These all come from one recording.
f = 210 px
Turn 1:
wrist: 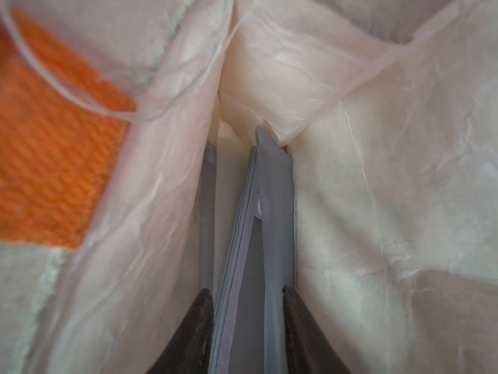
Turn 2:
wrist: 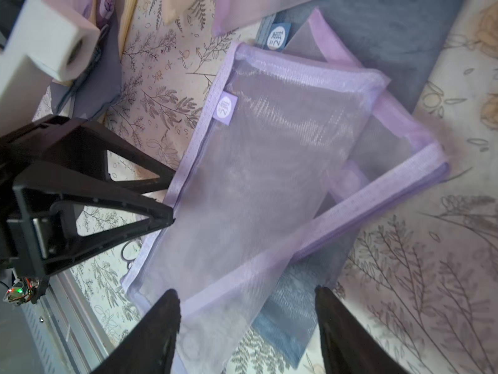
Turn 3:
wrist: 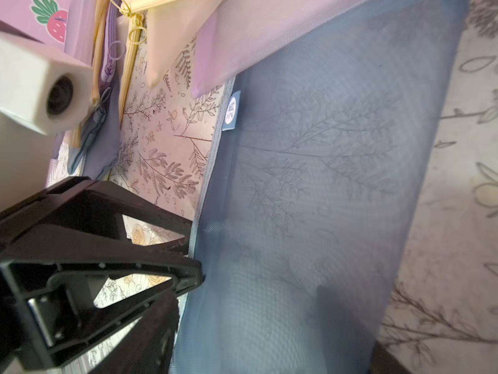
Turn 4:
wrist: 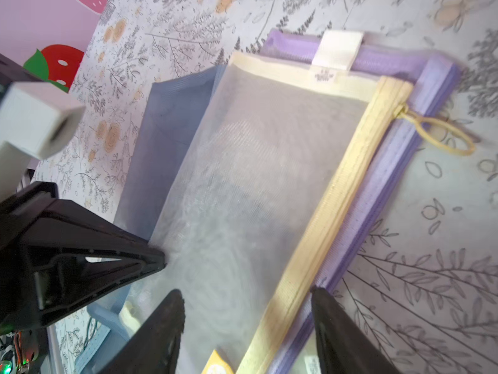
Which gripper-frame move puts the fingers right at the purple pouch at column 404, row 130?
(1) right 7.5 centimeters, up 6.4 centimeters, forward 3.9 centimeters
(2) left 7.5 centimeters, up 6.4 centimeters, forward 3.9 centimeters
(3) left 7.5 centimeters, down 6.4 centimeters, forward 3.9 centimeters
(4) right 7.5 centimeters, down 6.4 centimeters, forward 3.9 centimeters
1
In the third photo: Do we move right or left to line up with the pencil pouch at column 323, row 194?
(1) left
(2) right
2
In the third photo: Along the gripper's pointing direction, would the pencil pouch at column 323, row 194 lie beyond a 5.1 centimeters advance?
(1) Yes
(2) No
2
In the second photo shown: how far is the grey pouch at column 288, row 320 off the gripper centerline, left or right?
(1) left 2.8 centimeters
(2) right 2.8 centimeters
2
